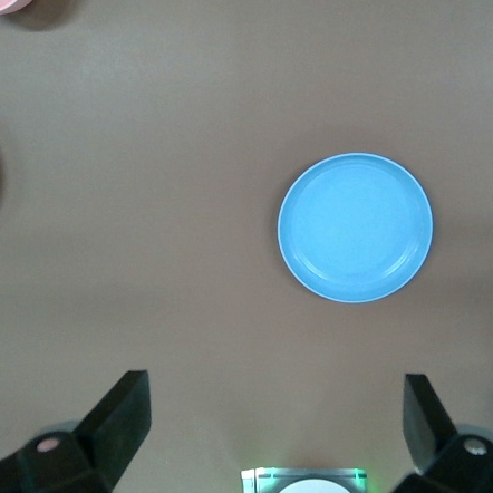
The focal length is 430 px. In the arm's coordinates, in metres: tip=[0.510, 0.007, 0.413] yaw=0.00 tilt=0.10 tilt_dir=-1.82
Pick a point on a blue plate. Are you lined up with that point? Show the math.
Blue plate: pixel (355, 225)
Where the gripper would land: (305, 206)
Gap right in the image ≈ 0.066 m
Gap up in the image ≈ -0.027 m
Image right, in the arm's axes = (cos(yaw), sin(yaw)) = (cos(0.00), sin(0.00)) = (1.000, 0.000)
Image up, in the arm's axes = (-sin(yaw), cos(yaw)) = (0.000, 1.000)
Move = gap right × image right + gap up × image up = 0.066 × (1.000, 0.000) + (-0.027) × (0.000, 1.000) = (0.066, -0.027) m
Goal = tip + move = (0.510, 0.007) + (0.066, -0.027) = (0.576, -0.020) m
Distance to move = √(0.066² + (-0.027)²) = 0.071 m
Lined up (within 0.02 m)? 0.071 ≥ 0.02, so no
